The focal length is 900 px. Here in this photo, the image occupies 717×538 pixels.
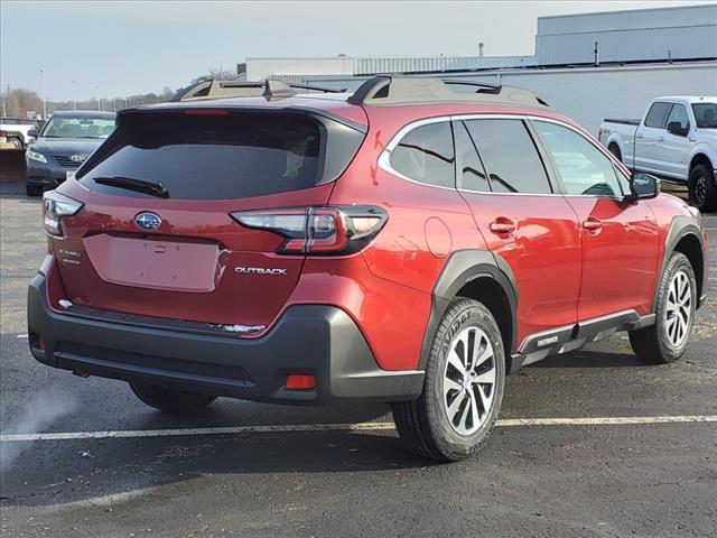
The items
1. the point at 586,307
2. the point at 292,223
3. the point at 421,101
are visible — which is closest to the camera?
the point at 292,223

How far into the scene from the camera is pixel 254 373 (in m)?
3.65

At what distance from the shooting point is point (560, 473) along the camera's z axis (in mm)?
4195

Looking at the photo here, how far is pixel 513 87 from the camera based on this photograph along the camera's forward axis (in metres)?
5.28

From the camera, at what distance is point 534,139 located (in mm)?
5031

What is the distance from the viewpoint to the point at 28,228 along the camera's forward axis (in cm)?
1448

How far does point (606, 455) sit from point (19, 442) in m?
3.04

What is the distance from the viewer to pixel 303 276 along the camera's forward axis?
3.60 metres

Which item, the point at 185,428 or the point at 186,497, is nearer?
the point at 186,497

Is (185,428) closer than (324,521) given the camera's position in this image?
No

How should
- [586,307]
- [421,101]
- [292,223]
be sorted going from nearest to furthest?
[292,223], [421,101], [586,307]

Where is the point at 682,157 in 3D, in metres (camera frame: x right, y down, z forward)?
(5.95, -2.05, 16.50)

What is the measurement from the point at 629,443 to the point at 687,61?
3519cm

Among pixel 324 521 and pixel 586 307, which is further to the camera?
pixel 586 307

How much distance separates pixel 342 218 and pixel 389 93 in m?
0.93

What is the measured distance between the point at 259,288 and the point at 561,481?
65.3 inches

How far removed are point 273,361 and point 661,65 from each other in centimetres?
2805

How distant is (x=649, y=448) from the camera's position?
14.8 ft

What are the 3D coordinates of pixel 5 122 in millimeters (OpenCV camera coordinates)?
(-14137, -5848, 35969)

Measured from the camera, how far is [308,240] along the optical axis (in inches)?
142

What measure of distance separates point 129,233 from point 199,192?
382mm

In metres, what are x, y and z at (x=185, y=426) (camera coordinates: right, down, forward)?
(-0.96, 0.87, 4.99)

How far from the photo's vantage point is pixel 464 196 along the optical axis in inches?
169
